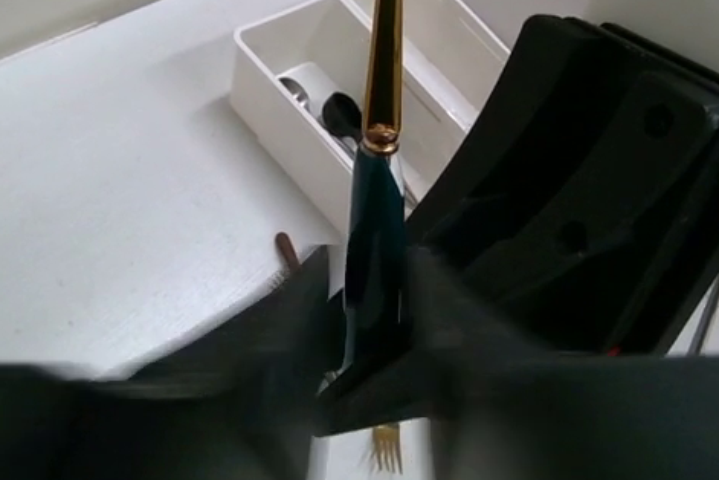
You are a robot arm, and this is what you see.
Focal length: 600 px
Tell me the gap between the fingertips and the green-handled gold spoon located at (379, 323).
I estimate 1.6 centimetres.
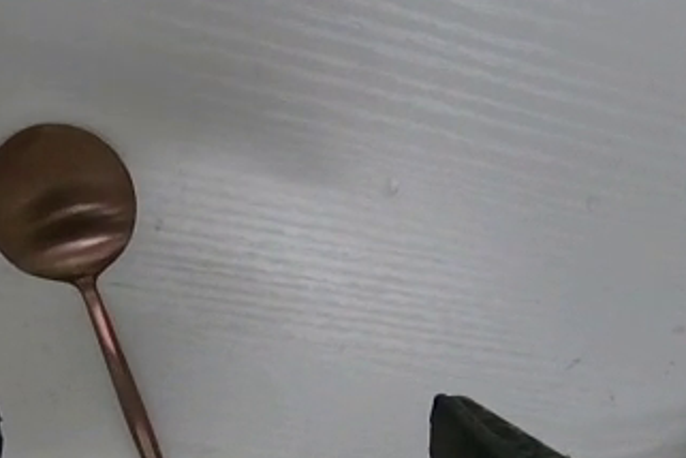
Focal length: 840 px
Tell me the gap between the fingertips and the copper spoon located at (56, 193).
I estimate 5.3 centimetres.
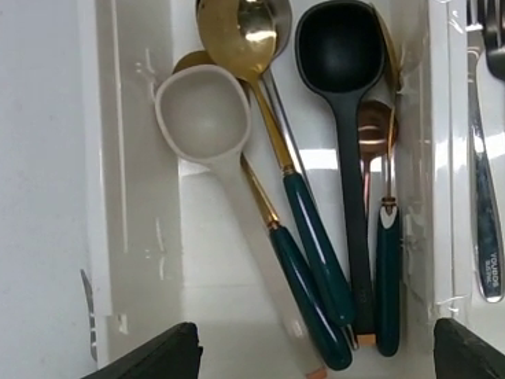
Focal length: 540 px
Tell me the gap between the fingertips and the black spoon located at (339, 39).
I estimate 17.4 centimetres.
